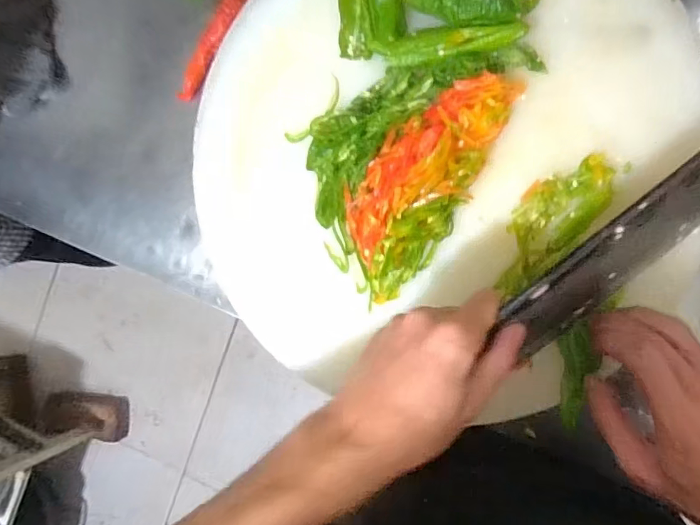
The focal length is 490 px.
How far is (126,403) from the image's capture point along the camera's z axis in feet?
5.25

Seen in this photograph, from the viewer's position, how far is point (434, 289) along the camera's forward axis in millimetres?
394

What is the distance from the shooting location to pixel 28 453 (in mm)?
1296

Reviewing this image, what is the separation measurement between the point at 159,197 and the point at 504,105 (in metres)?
0.41

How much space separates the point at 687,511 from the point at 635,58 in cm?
31.0

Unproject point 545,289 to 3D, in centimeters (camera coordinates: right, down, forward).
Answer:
(11.9, 1.6, 27.9)

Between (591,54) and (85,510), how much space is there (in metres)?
1.75

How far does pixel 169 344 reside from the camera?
1.63 m

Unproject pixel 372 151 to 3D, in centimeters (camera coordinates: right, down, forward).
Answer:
(2.0, -8.7, 37.6)

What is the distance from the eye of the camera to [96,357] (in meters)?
1.60

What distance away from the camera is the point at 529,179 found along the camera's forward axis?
368 mm

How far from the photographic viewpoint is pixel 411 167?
363 millimetres

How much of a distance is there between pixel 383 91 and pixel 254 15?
0.13 meters

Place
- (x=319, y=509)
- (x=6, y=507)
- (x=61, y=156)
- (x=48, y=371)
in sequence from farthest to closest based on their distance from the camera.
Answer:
(x=48, y=371), (x=6, y=507), (x=61, y=156), (x=319, y=509)

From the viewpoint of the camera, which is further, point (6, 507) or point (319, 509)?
point (6, 507)

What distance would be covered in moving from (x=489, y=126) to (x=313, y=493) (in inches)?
10.62

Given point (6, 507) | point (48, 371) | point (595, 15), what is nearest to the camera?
point (595, 15)

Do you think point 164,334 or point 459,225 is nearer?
point 459,225

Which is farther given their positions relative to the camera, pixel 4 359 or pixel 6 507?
pixel 4 359

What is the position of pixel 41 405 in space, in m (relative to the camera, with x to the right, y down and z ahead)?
(-0.896, 0.419, 1.621)

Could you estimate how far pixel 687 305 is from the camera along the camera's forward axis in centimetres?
42.1

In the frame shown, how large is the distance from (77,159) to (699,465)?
0.68 metres

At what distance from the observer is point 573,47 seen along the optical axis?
35.0cm
